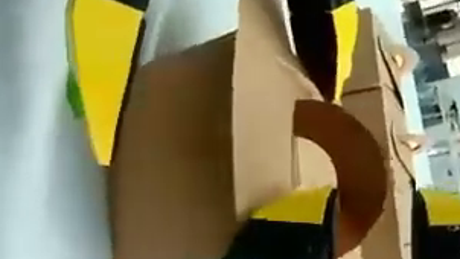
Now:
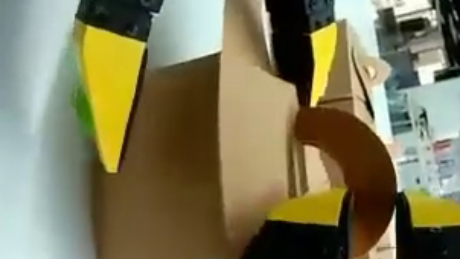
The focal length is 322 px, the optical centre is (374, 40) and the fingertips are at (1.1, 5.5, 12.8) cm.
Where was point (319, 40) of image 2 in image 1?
[340, 18]
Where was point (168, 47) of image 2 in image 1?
[183, 38]
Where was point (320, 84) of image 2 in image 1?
[345, 67]
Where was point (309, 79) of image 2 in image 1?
[334, 61]
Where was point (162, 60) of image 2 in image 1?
[177, 50]
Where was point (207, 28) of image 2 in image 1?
[225, 18]
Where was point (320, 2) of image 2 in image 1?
out of view
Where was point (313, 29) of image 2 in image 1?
[333, 7]
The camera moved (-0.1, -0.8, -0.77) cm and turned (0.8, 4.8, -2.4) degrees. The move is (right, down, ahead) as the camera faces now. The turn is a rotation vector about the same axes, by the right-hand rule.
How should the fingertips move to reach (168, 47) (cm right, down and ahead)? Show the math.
Match in image 1: (183, 38)
Lens distortion: too large to triangulate
Estimated depth ≈ 17.5 cm
Right of the camera ≈ -13.2 cm
Down from the camera ≈ 0.5 cm
From the fingertips = (right, down, depth) - fingertips = (-13.2, 0.5, 17.5) - (1.1, 5.5, 12.8) = (-14.3, -5.0, 4.7) cm
If I closed now, would that point be between the fingertips? no
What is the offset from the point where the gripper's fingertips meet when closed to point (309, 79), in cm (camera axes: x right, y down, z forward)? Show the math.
Match in image 1: (334, 61)
Lens distortion: too large to triangulate
Estimated depth ≈ 15.1 cm
Right of the camera = (x - centre x) * depth / focal length = (309 - 374) * 15.1 / 322 = -3.0 cm
Down from the camera = (y - centre y) * depth / focal length = (79 - 40) * 15.1 / 322 = 1.8 cm
From the fingertips = (right, down, depth) - fingertips = (-3.0, 1.8, 15.1) - (1.1, 5.5, 12.8) = (-4.1, -3.7, 2.3) cm
If I closed now, would that point be between the fingertips? no
